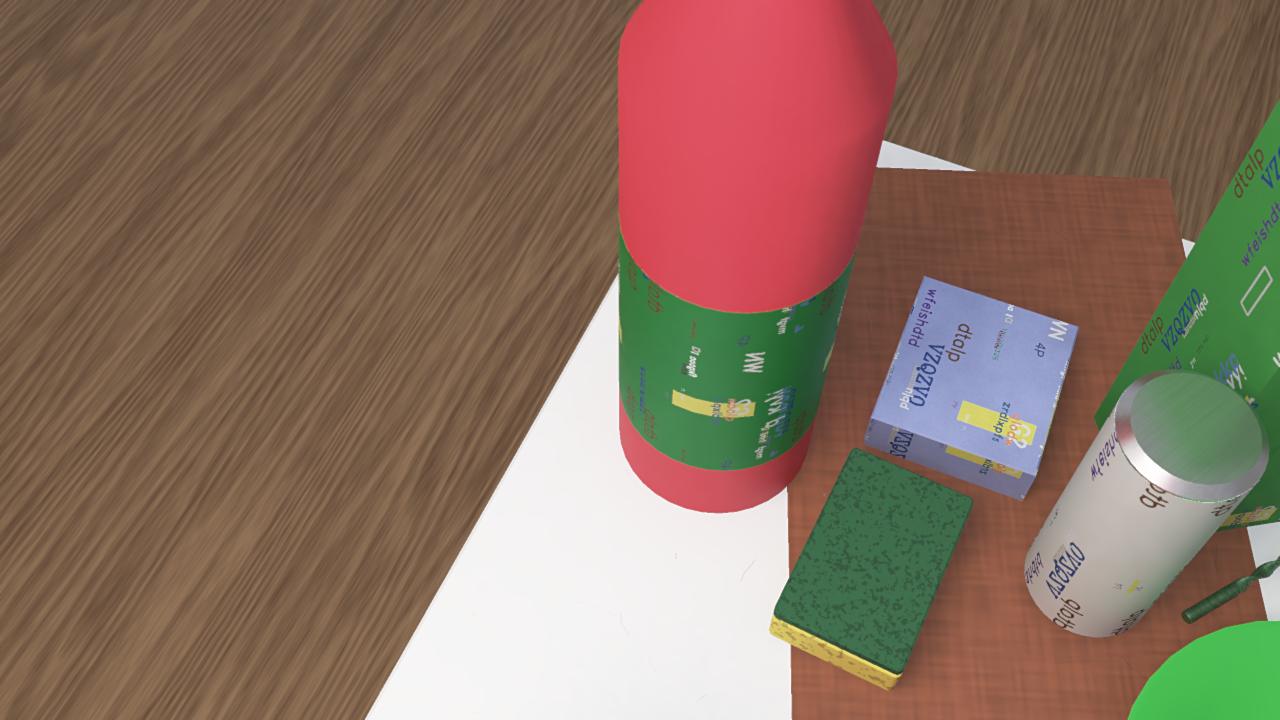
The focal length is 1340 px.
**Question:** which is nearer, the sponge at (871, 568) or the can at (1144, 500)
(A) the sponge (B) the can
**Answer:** B

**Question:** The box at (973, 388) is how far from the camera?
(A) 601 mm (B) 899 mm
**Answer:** A

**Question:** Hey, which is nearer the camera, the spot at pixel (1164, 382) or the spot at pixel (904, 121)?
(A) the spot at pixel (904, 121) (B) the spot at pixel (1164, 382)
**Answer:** B

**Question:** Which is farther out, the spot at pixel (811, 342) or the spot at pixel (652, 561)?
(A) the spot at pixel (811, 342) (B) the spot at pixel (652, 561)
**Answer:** B

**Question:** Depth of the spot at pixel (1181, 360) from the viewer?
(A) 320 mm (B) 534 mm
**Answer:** B

